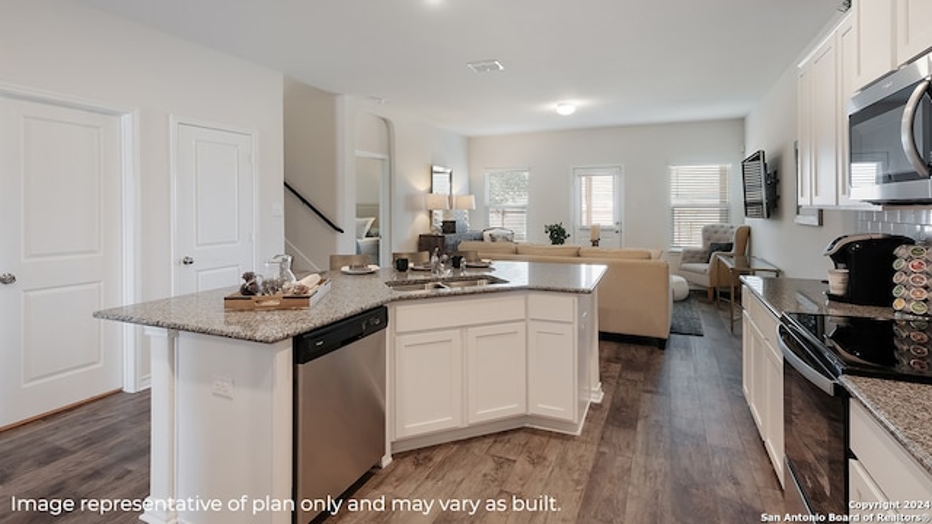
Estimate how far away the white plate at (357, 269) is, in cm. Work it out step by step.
Endpoints: (340, 271), (380, 268)
Actual size ≈ 27.1 cm
Size in pixels = √((380 − 340)² + (271 − 268)²) = 40 px
Focal length ≈ 480 px
Depth = focal length × actual size ÷ size in pixels = 480 × 27.1 ÷ 40 = 325.2 cm
